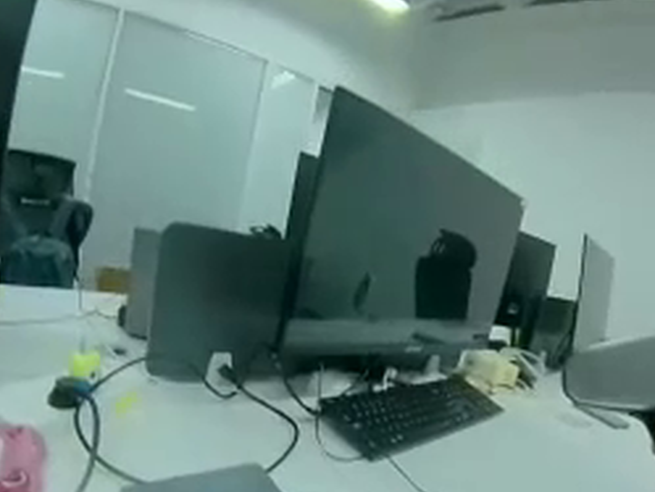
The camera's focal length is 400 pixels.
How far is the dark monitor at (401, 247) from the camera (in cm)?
68.5
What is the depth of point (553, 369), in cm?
134.4
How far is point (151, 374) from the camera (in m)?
0.621
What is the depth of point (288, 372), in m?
0.742
